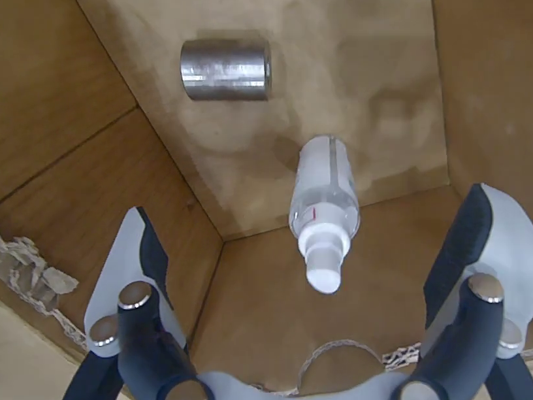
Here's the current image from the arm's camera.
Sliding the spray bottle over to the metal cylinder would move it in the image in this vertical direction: up.
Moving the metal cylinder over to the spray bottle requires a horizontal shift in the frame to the right.
